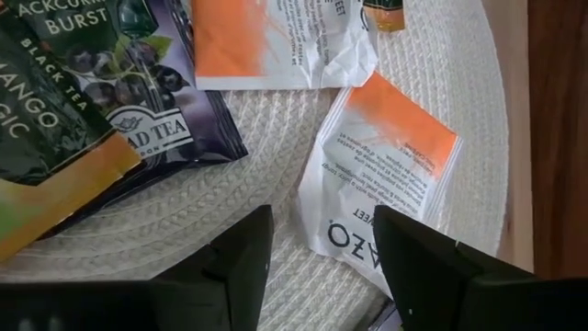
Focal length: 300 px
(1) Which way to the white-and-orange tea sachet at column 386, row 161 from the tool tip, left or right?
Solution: Right.
